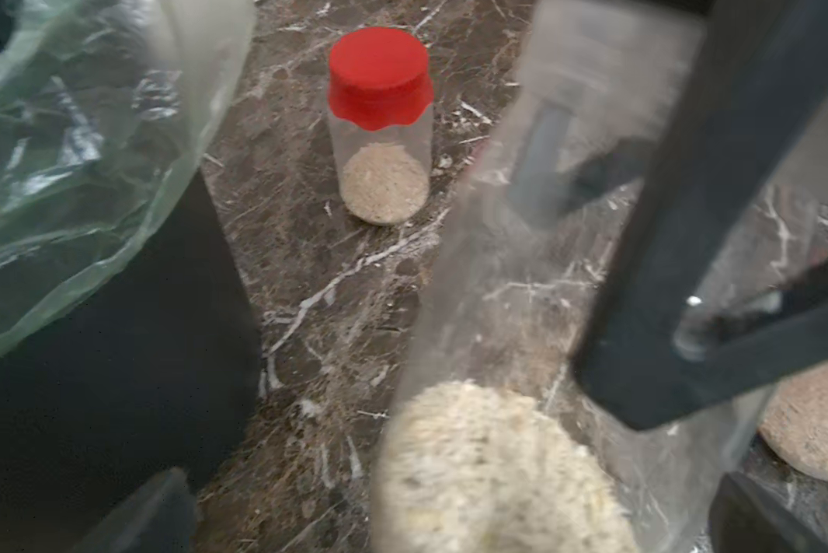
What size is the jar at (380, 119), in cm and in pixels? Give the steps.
Physical span ≈ 13.7 cm
Edges: (380, 27), (380, 224)
Span in pixels = 224 − 27 = 197 px
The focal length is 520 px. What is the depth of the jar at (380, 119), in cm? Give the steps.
Distance from the camera = focal length × physical span / span in pixels = 520 × 13.7 / 197 = 36.2 cm
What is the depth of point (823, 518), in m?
0.300
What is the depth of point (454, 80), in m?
0.539
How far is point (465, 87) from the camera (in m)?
0.533
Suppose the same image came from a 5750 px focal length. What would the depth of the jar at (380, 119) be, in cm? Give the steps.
Distance from the camera = focal length × physical span / span in pixels = 5750 × 13.7 / 197 = 399.9 cm
